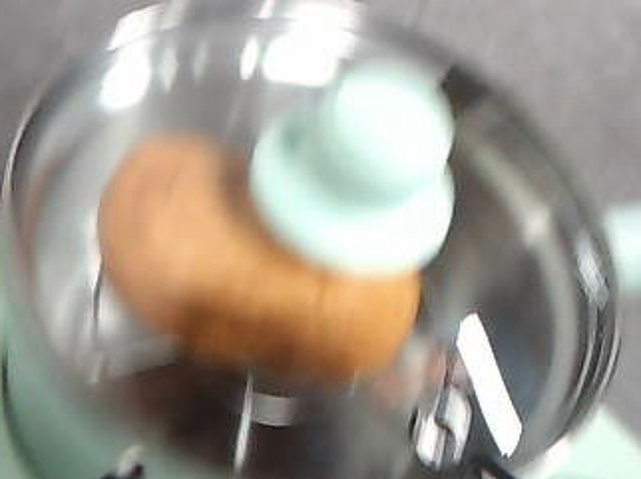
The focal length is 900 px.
What distance separates the lid at 311,241 from the camera (cm)?
19.9 cm
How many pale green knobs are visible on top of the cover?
One knob
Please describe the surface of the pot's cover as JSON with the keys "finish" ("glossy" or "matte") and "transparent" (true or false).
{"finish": "glossy", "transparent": true}
Say how far pixel 253,10 is from the lid at 311,241. I need it in cm.
9.4 cm
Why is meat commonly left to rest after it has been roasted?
Resting allows the juices to redistribute, so that less liquid is lost when the meat is carved.
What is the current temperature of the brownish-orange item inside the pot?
The temperature of the item cannot be determined from the photo.
